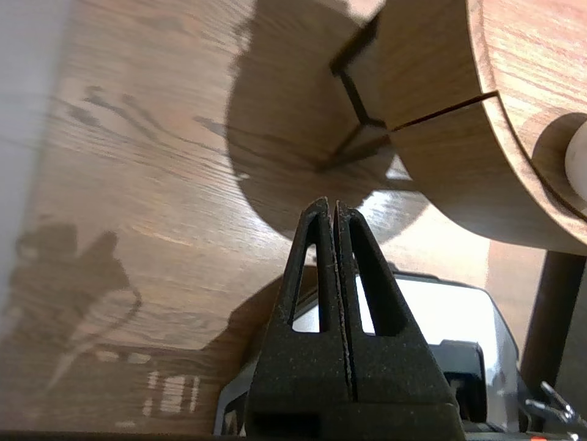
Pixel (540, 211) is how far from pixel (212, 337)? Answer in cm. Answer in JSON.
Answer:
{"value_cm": 71.3}
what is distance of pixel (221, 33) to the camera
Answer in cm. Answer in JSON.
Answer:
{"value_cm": 86.2}
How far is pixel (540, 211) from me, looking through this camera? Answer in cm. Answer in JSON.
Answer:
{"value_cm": 29.9}
